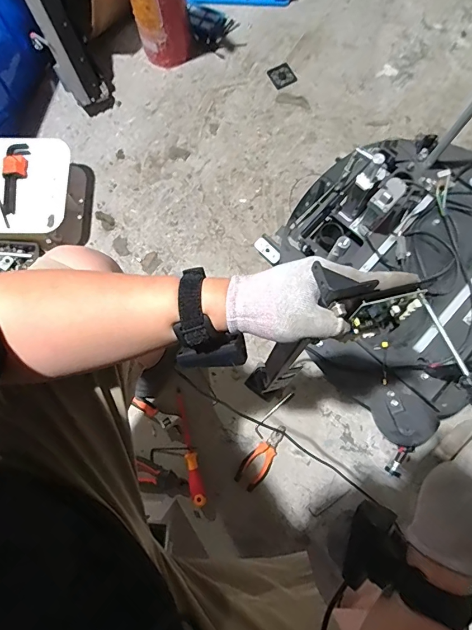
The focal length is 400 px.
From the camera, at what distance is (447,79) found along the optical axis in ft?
3.600

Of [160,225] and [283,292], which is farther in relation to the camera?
[160,225]

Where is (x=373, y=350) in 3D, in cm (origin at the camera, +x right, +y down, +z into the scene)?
(26.9, 7.0, 77.9)

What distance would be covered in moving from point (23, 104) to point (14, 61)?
0.119m

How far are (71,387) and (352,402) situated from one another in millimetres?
669

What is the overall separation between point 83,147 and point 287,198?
559 mm

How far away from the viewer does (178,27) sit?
3.355 feet

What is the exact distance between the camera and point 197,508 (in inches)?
34.51

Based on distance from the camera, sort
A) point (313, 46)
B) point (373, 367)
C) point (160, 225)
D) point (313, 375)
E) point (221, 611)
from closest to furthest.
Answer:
point (221, 611) < point (373, 367) < point (313, 375) < point (160, 225) < point (313, 46)

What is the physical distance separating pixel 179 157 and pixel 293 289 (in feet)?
2.781

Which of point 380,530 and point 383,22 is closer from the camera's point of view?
point 380,530

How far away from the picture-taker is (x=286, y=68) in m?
1.116

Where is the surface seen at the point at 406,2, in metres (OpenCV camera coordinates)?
(0.493, -0.901, 1.148)

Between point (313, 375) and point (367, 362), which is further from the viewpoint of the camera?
point (313, 375)

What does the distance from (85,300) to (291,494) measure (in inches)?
28.28

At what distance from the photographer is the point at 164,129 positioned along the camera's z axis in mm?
1072

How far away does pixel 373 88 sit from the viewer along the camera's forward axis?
1.101 meters

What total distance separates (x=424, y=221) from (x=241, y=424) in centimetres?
59.4

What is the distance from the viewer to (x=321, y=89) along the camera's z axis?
1097mm

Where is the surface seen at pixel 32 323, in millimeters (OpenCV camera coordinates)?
(-174, 7, 340)

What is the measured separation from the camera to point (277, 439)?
35.09 inches

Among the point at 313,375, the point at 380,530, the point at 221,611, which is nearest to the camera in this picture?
the point at 380,530

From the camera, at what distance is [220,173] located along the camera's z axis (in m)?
1.050
